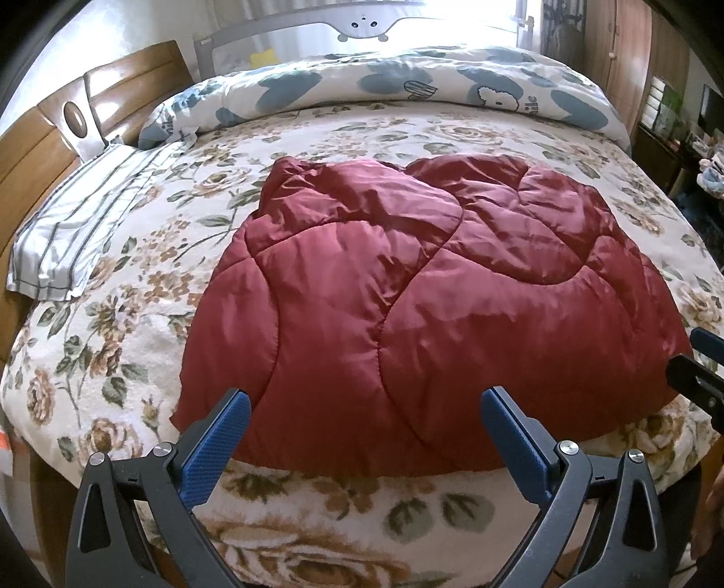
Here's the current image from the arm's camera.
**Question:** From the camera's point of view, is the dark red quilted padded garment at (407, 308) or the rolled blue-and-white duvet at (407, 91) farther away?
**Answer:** rolled blue-and-white duvet

